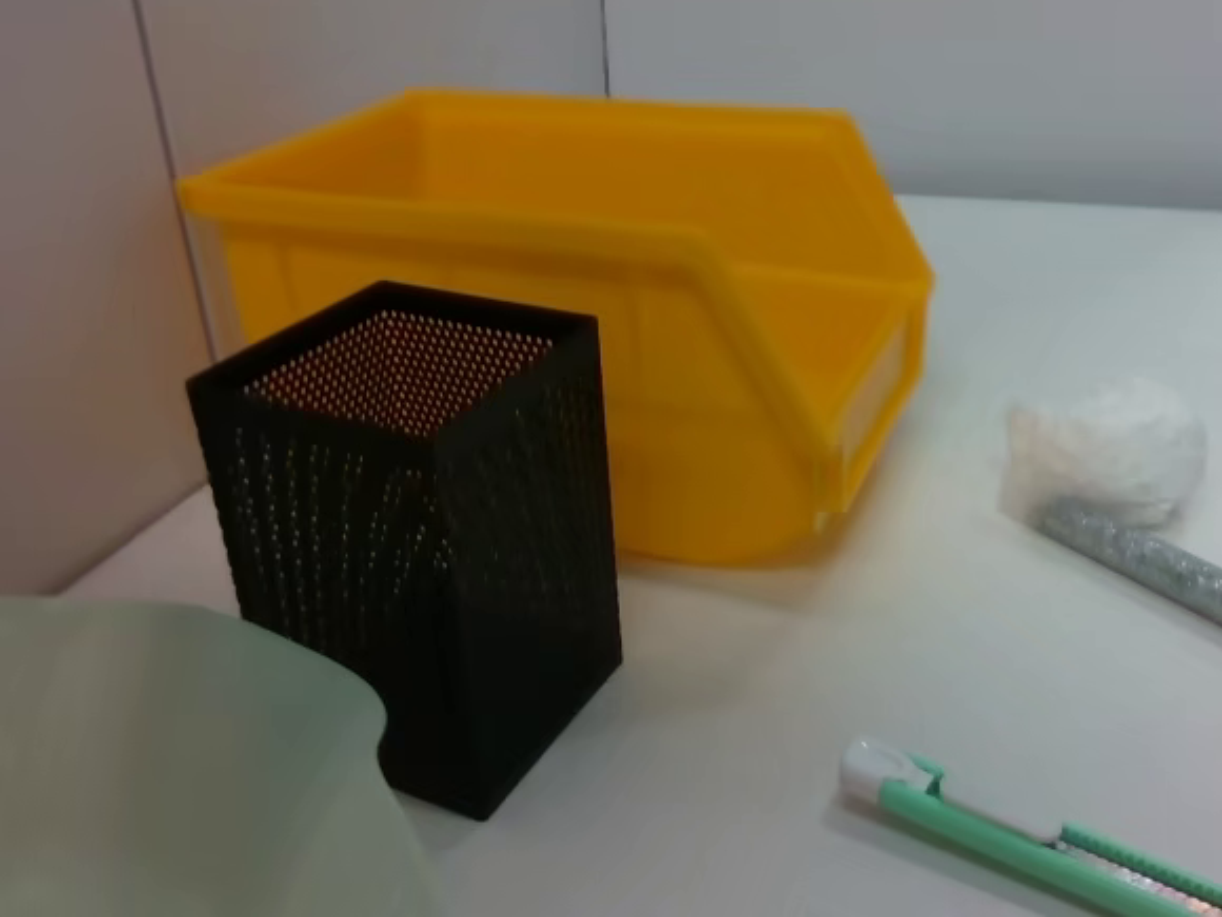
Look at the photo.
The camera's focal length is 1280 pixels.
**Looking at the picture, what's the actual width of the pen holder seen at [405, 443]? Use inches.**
around 3.8 inches

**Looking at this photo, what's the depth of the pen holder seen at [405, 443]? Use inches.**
around 10.6 inches

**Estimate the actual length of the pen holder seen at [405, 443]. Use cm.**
around 13.5 centimeters

